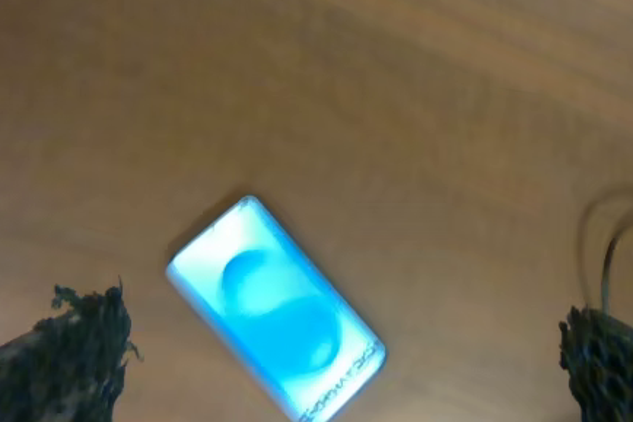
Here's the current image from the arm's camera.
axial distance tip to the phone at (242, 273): 198 millimeters
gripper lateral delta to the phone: 80 millimeters to the left
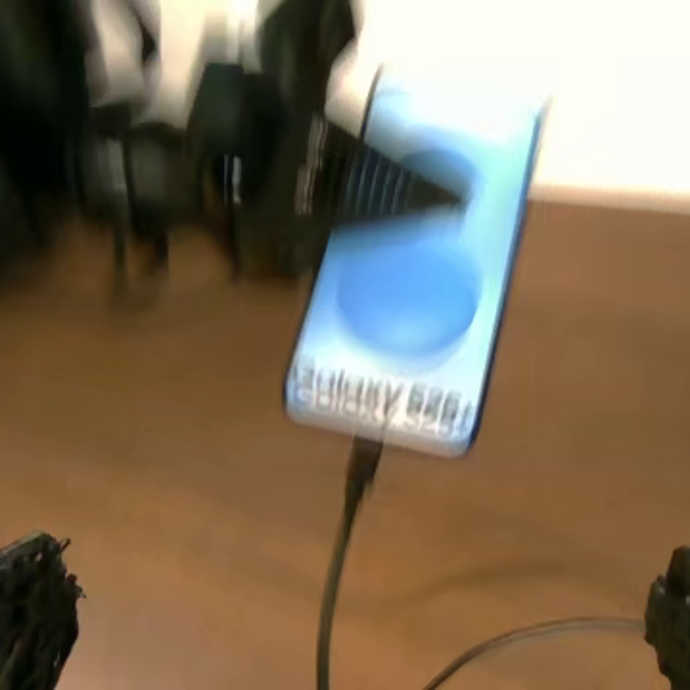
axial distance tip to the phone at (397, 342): 136 millimeters
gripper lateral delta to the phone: 10 millimeters to the right
